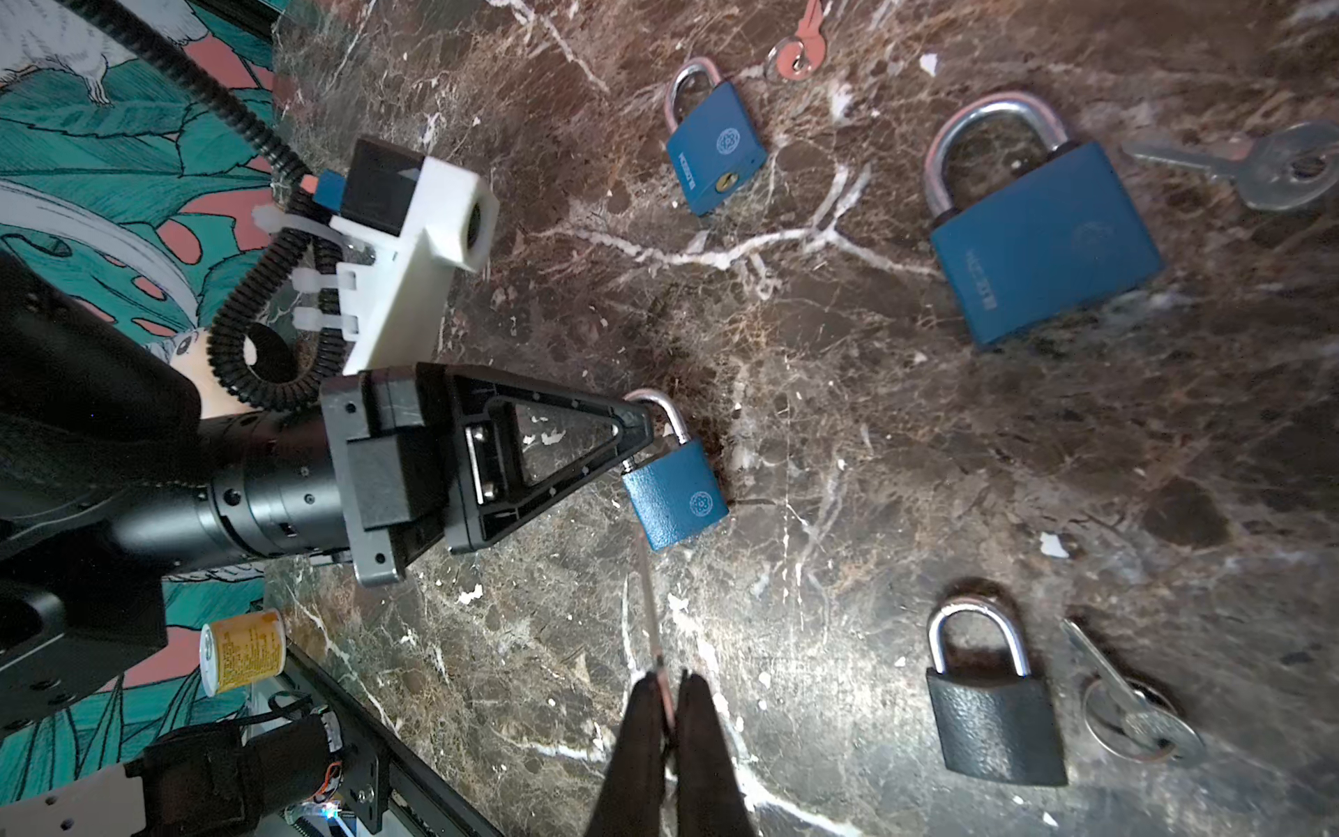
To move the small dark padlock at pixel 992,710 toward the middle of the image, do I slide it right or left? left
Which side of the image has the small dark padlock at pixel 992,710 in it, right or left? right
